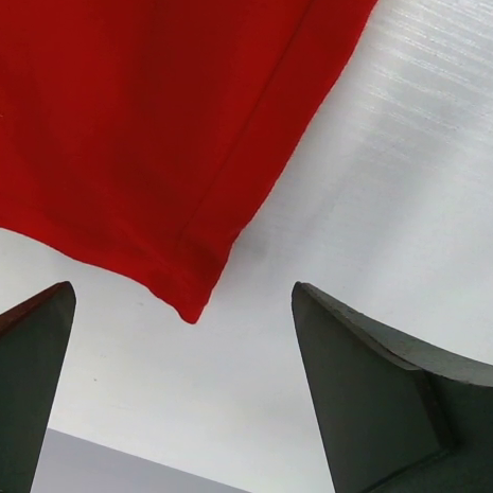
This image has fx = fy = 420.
Q1. Tell me the along-axis distance from the gripper's tips to the red cloth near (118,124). In mm, please. A rough figure will do. Just the number.
A1. 35

Q2. For alignment with the red cloth, is a rightward move of the end effector required? Write 1 for yes and 0 for no.
A2. 0

